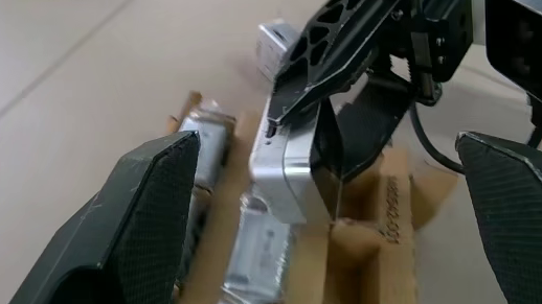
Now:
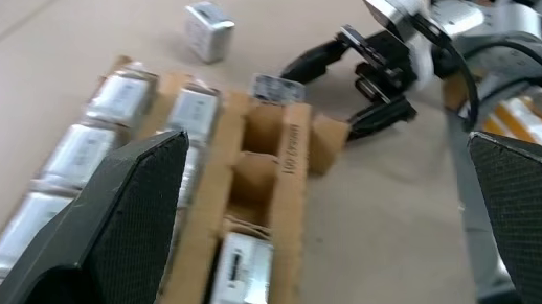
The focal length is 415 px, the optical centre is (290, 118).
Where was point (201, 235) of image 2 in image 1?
out of view
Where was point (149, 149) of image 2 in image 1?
on the gripper
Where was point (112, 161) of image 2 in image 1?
on the gripper
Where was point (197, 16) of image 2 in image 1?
[271, 36]
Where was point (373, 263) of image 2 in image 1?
out of view
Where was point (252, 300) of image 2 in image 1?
out of view
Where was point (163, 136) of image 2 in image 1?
on the gripper
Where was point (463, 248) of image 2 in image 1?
out of view
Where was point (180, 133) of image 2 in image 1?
on the gripper
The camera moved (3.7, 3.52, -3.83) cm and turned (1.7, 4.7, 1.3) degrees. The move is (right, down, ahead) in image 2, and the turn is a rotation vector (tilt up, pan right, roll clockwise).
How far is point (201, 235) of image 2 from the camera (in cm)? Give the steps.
Match in image 1: out of view, so can't triangulate
Depth: about 20.3 cm
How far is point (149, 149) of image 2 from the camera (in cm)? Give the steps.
Match in image 1: it moves with the camera, so can't triangulate
Depth: about 8.0 cm
